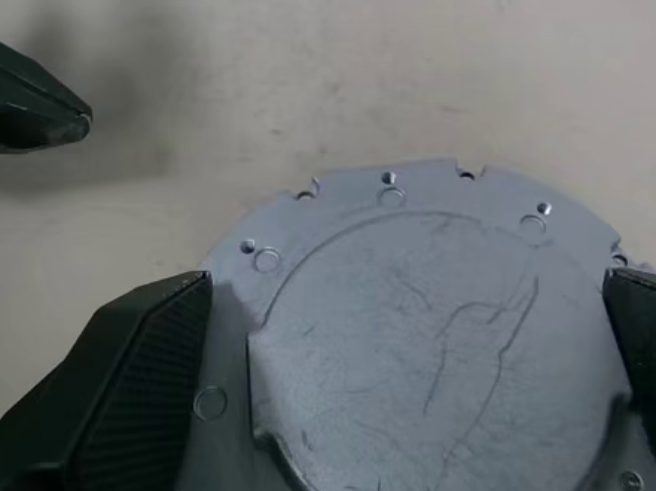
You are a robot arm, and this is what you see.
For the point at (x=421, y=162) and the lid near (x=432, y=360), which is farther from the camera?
The point at (x=421, y=162) is further.

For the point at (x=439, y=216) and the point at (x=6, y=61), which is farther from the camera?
The point at (x=6, y=61) is further.

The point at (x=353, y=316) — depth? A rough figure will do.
It's roughly 0.10 m from the lens.

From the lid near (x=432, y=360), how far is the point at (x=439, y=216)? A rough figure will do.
About 0.03 m, straight-line.

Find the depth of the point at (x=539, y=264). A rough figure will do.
That's 0.10 m.

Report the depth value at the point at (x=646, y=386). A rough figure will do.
The camera is 0.08 m from the point at (x=646, y=386).

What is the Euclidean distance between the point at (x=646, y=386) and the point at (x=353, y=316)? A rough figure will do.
My estimate is 0.04 m.

